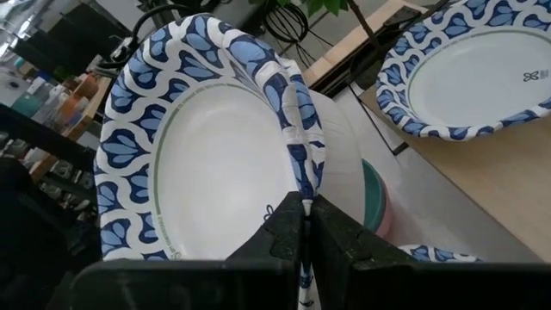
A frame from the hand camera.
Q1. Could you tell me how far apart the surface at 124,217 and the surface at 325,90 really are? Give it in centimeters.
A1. Around 59.4 centimeters.

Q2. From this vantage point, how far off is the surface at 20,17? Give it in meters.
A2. Around 2.895 meters.

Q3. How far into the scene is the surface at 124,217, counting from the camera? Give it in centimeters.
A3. Around 18.7 centimeters.

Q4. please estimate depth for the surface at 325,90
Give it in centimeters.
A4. Around 69.7 centimeters.

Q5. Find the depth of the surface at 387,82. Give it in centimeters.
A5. Around 30.4 centimeters.

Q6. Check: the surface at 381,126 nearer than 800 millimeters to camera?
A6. Yes.

